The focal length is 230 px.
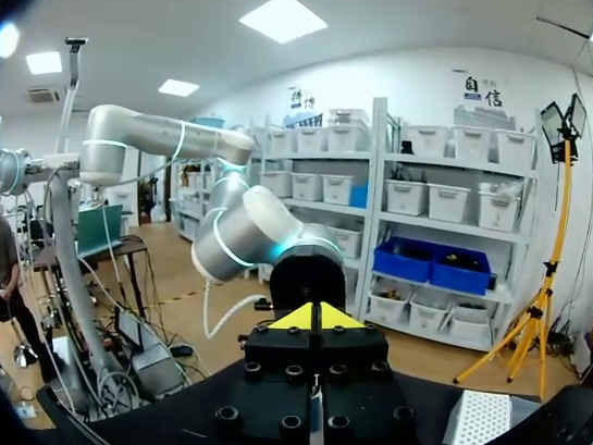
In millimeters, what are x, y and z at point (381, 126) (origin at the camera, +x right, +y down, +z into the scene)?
(584, -676, 1434)

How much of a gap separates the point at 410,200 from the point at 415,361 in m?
1.142

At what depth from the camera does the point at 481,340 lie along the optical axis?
1123 mm

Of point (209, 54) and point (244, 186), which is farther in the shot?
point (209, 54)

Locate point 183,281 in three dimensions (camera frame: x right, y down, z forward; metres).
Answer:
(-1.286, 0.654, 2.311)

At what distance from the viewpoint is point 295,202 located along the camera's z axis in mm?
2013

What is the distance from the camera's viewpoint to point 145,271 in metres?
2.379

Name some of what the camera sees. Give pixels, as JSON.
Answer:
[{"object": "tip box", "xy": [486, 420]}]

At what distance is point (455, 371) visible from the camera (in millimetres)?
1023

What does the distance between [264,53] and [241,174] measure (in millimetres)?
2501

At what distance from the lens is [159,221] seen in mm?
4991

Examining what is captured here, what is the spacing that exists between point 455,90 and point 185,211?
4169mm

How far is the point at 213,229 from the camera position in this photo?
345 millimetres

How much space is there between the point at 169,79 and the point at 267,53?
5.803 feet

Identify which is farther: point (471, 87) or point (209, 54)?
point (209, 54)

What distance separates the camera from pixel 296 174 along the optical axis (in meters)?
2.003

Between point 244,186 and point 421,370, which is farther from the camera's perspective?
point 421,370

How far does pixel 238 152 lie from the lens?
634 mm
